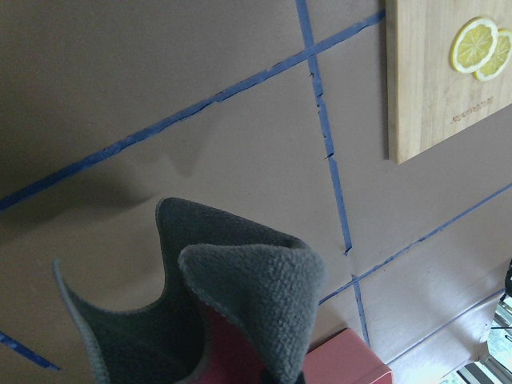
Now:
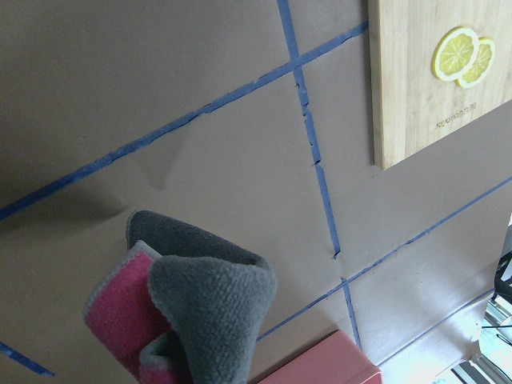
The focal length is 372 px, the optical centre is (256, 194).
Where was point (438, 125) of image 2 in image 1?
[454, 119]
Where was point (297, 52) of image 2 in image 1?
[312, 40]
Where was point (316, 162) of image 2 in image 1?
[329, 155]
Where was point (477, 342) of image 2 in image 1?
[485, 342]
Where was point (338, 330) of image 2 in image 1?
[347, 328]
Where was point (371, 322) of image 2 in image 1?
[380, 321]
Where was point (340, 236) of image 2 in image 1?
[351, 232]
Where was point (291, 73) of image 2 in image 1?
[305, 61]
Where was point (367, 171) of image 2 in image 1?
[381, 165]
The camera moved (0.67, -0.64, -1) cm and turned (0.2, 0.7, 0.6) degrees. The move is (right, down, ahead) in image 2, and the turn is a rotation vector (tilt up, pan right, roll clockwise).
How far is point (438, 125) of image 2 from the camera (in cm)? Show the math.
In image 1: (454, 119)
Lens distortion: small
Without the rotation = (454, 119) rotated by (-0.2, -0.7, -0.6) degrees = (447, 119)
Shift in x = 447 − 438 = 9 px, too small to triangulate
Depth ≈ 47.8 cm
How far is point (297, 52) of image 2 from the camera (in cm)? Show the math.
In image 1: (312, 40)
Lens distortion: small
Without the rotation = (312, 40) rotated by (-0.2, -0.7, -0.6) degrees = (306, 41)
Shift in y = 41 − 52 = -11 px
Pixels from centre = 41 − 194 = -153 px
Depth = (focal length × move down − pixels from centre × move ahead) / shift = (372 × (-0.64) − (-153) × (-1)) / (-11) = (-238.08 − 153) / (-11) = -391.08 / (-11) = 35.6 cm
